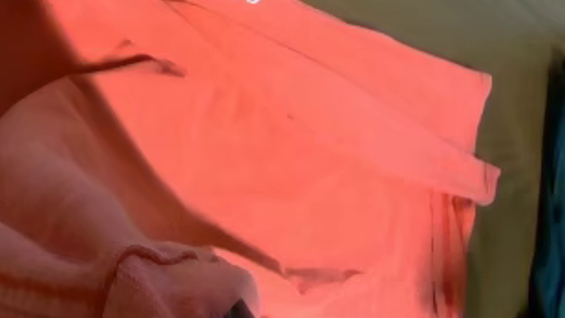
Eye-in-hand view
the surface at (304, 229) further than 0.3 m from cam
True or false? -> True
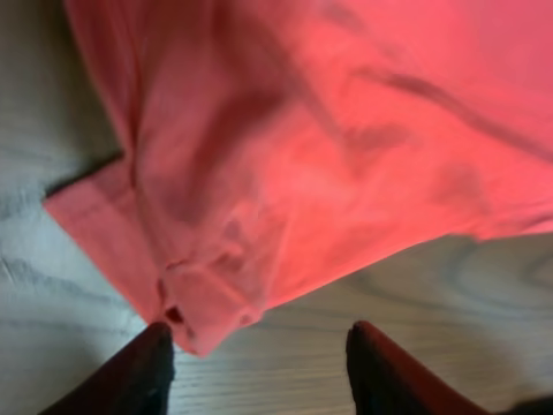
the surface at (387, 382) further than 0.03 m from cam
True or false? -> True
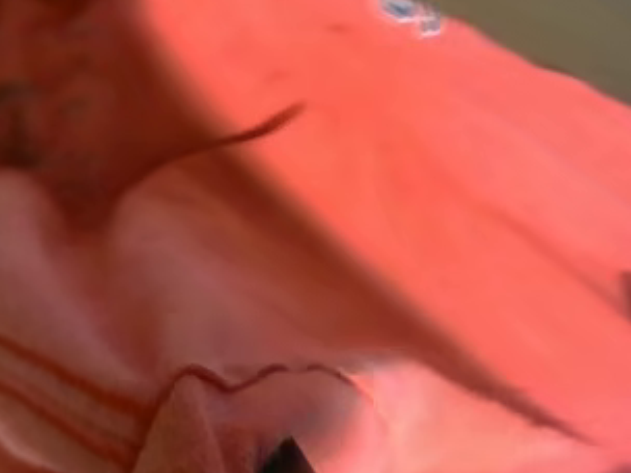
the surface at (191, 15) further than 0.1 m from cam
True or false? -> True
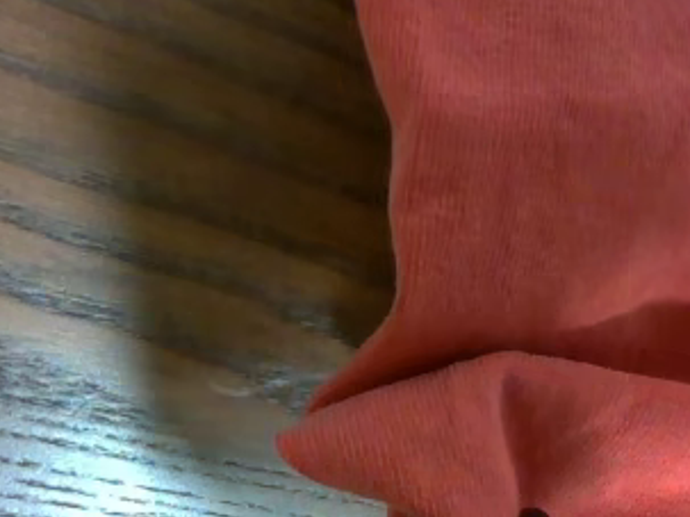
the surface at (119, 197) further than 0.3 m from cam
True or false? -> False
